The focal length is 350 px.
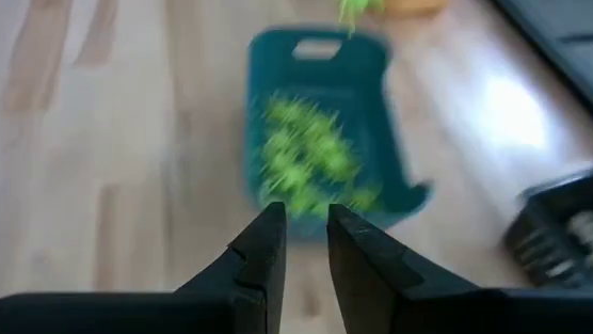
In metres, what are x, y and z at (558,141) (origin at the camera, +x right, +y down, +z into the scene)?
(0.218, -0.021, 0.297)

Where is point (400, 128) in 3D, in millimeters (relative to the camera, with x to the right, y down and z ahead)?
(85, -32, 290)

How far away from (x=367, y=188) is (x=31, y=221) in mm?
226

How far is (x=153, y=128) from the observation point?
26.7 cm

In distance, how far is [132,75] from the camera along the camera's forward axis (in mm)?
297

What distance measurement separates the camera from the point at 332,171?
9.79 inches

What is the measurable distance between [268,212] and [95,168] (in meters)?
0.201

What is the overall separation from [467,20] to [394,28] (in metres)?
0.087

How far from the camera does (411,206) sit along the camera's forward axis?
0.195 meters

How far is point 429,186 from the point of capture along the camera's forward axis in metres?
0.191

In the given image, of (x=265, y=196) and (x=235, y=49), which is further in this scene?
(x=235, y=49)

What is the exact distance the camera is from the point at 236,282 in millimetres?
61

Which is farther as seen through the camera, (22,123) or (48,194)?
(22,123)

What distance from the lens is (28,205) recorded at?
224 mm

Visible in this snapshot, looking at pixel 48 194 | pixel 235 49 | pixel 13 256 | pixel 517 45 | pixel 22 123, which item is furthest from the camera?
pixel 517 45

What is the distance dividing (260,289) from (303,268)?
0.547 ft

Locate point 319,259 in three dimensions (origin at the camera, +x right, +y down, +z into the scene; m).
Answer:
(0.014, 0.059, 0.224)

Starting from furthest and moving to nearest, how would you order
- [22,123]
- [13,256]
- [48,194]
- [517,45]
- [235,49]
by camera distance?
[517,45] > [235,49] > [22,123] > [48,194] > [13,256]

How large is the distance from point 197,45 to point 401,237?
0.811 feet

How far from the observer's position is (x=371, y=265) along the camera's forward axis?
71mm

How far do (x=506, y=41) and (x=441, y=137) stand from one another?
0.544 ft

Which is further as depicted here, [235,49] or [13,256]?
[235,49]

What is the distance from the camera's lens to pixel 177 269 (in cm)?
21.1
